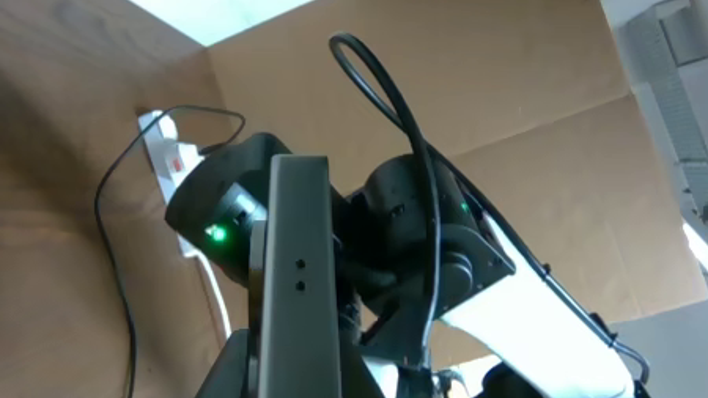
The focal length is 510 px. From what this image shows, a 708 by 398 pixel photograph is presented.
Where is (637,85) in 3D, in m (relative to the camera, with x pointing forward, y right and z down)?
(3.444, 1.821, -0.735)

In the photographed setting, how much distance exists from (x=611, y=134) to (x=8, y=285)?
1.002m

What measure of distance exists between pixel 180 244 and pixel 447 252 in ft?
1.746

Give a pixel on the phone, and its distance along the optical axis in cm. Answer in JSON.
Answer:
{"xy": [301, 288], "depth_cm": 8.4}

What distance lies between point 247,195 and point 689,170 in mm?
3815

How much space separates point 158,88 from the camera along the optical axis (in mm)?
789

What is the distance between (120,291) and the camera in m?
0.521

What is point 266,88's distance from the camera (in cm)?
108.7

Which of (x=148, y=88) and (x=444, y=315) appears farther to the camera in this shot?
(x=148, y=88)

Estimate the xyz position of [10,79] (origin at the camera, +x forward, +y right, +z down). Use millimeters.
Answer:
(449, -326, -113)

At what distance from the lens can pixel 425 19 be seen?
1039mm

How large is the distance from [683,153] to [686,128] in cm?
19.2

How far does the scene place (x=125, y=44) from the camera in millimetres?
721

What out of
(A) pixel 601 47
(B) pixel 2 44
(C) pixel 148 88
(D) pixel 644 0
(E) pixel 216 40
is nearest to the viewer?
(B) pixel 2 44

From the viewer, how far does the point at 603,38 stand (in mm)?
999

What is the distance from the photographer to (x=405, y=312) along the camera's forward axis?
0.778 ft

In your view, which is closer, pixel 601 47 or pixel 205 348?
pixel 205 348

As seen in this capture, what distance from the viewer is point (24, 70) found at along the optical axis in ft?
1.557
